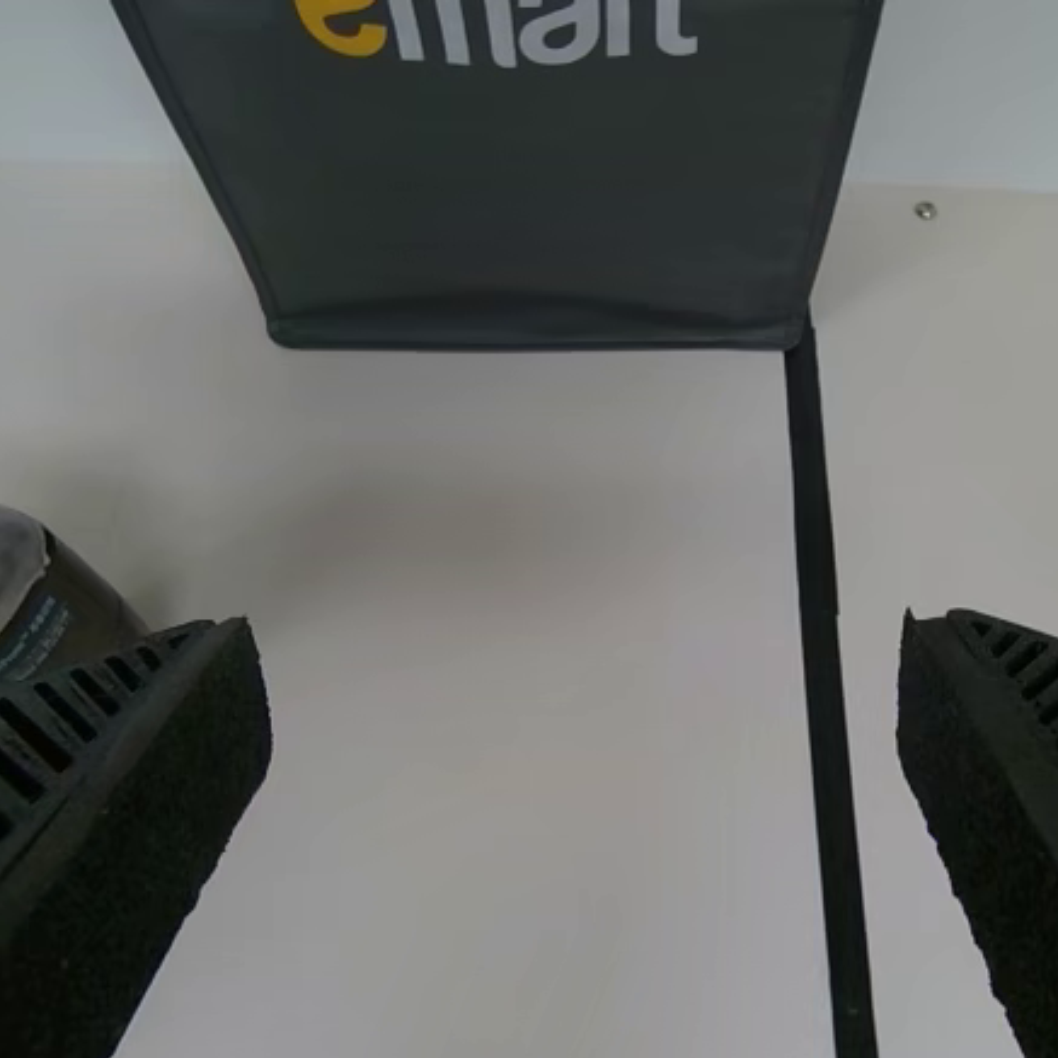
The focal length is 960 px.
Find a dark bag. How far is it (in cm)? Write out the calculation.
Location: (432, 170)
Opposite edges: (202, 174), (838, 174)
Size in pixels = 838 − 202 = 636 px
Actual size ≈ 28.8 cm
Depth = focal length × actual size ÷ size in pixels = 960 × 28.8 ÷ 636 = 43.5 cm
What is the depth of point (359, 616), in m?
0.460
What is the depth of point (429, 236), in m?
0.451
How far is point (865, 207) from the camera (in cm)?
59.0
